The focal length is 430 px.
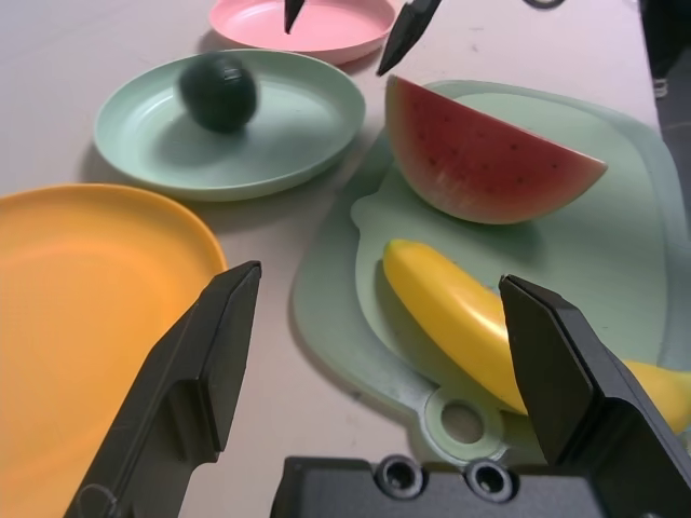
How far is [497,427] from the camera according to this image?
18.4 centimetres

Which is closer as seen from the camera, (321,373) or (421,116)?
(321,373)

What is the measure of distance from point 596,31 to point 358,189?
0.409 meters

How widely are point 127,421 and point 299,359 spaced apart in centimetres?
14.3

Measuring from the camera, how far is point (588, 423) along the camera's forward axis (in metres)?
0.081

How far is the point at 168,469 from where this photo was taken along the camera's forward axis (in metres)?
0.076

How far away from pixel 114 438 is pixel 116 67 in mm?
450

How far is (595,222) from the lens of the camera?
274 mm

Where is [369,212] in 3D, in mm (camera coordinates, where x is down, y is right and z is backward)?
(-32, 16, -279)

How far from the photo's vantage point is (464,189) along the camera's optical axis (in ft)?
0.854

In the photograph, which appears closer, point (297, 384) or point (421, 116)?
point (297, 384)

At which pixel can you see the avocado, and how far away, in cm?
(219, 93), 29.2 cm

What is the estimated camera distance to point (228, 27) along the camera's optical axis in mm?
459

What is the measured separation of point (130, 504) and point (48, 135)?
371 mm

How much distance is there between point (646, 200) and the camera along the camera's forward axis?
0.289m

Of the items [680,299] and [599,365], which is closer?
[599,365]

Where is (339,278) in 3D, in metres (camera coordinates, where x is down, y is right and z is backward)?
(0.010, -0.003, -0.243)

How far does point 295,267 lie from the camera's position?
9.85 inches
